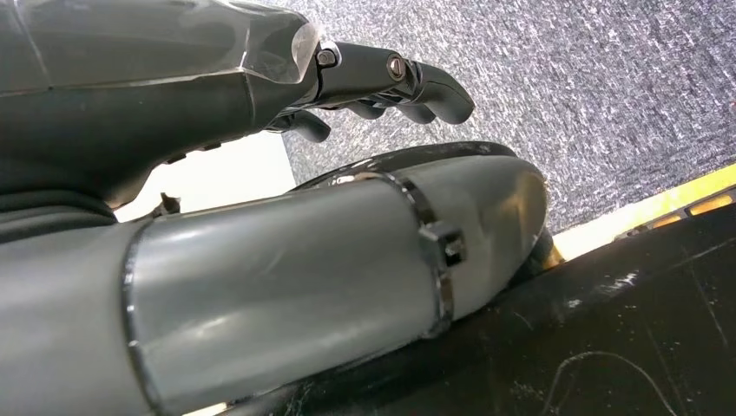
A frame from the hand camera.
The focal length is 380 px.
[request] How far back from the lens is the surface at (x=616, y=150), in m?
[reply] 0.656 m
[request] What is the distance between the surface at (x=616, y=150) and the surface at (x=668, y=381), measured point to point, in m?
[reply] 0.715 m
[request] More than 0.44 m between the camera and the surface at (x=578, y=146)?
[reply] yes
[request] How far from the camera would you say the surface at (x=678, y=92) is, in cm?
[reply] 59.1 cm
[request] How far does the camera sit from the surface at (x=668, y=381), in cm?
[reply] 6.8 cm
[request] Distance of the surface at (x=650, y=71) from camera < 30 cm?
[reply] no
